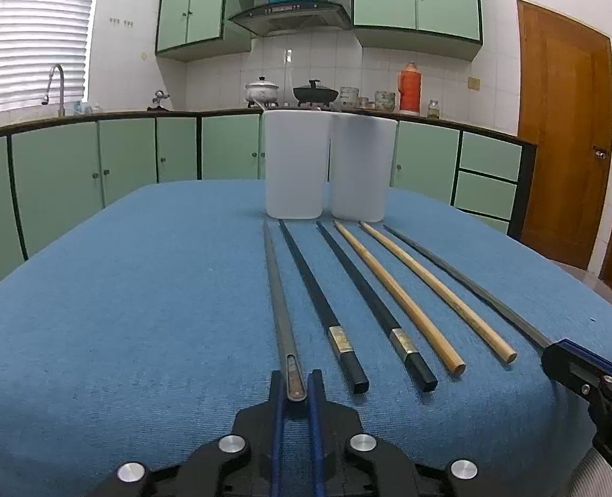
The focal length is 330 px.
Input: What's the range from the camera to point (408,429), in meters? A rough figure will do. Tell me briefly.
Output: Maybe 0.1 metres.
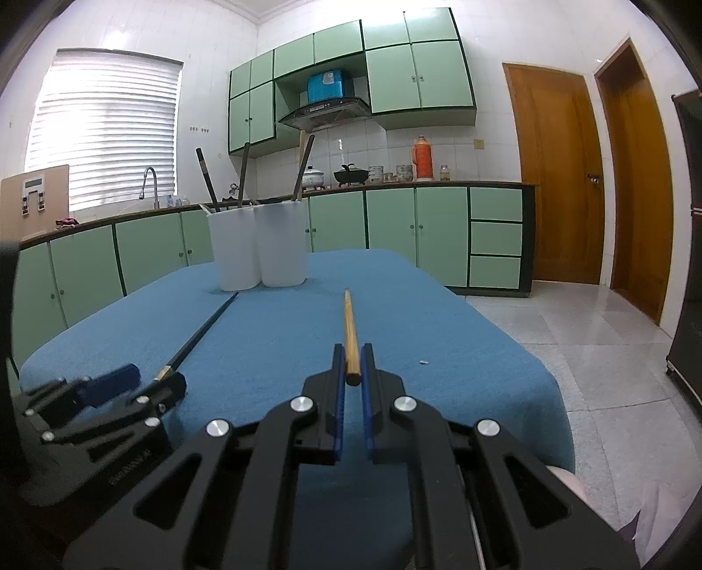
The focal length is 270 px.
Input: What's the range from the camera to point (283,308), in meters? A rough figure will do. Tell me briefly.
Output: Maybe 0.3 metres.
